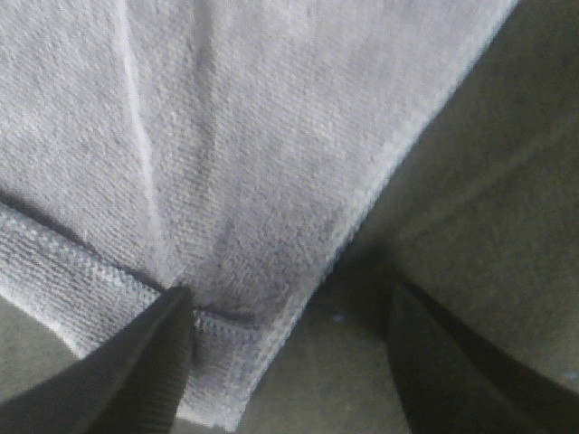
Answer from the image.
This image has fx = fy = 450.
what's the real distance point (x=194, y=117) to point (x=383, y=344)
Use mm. 82 mm.
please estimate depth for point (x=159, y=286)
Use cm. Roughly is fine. 13 cm.
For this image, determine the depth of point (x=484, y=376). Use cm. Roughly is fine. 8 cm.
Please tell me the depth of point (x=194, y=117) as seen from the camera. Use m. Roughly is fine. 0.12 m.
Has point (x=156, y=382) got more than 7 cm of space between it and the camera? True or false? True.
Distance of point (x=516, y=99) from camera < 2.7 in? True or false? False.
